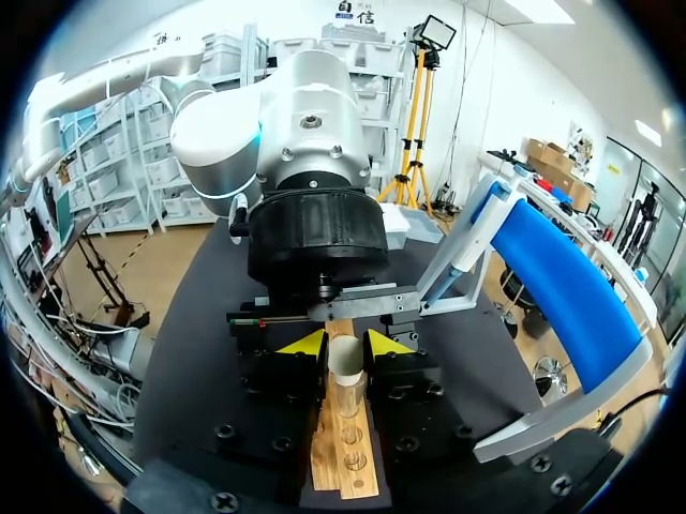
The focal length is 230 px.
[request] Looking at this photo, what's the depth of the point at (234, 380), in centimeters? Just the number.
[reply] 27.0
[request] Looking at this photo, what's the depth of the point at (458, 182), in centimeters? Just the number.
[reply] 246.6
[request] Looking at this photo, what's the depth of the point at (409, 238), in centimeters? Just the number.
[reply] 59.1
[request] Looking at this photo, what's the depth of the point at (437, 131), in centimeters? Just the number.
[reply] 205.8
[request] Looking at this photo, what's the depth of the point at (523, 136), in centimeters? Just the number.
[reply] 206.6
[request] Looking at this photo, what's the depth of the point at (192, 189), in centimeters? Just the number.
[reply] 183.2
